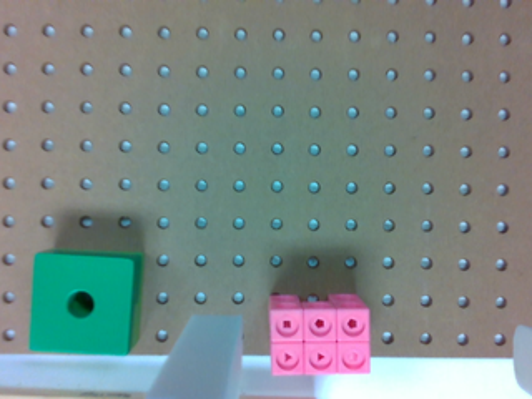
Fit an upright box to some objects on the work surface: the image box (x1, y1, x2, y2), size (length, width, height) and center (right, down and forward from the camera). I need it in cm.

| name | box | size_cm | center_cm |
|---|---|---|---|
| pink plastic block | [269, 294, 303, 342] | [2.2, 1.9, 4.1] | [1.2, 7.3, 32.3] |
| green cube | [30, 249, 143, 354] | [6.2, 6.2, 3.1] | [-11.1, 6.3, 32.6] |

